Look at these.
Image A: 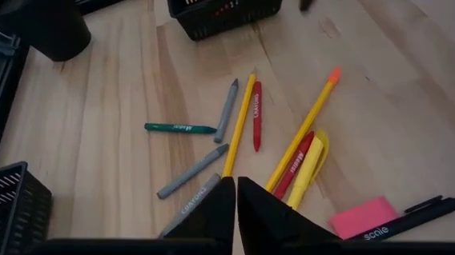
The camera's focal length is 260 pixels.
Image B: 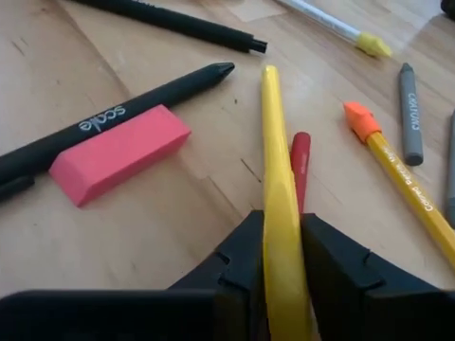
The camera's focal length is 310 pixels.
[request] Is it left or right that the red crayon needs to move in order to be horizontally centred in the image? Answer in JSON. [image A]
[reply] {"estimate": "left"}
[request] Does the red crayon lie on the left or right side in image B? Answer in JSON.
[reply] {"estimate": "right"}
